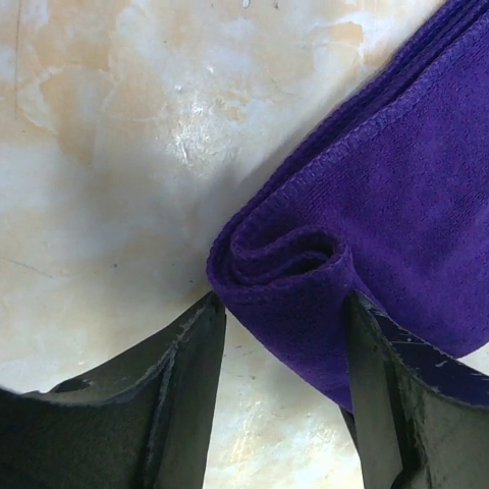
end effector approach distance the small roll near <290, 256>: 0.9 centimetres.
